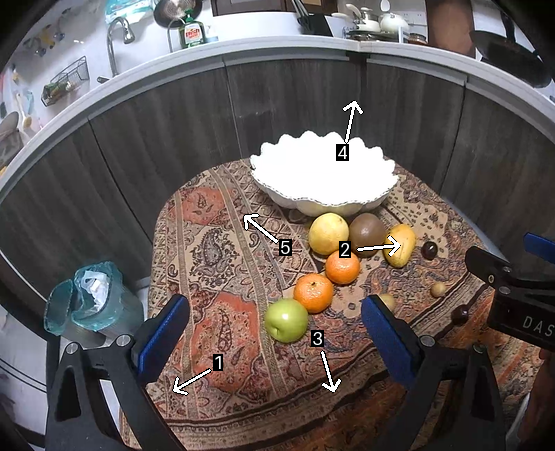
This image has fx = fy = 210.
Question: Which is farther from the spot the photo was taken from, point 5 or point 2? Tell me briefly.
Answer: Point 5 lies farther out.

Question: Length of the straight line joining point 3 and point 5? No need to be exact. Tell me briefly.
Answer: My estimate is 12 inches.

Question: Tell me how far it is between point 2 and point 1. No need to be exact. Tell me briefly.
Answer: It comes to 14 inches.

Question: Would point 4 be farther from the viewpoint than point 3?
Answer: Yes

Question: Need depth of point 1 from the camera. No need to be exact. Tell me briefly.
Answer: 7 inches from the camera.

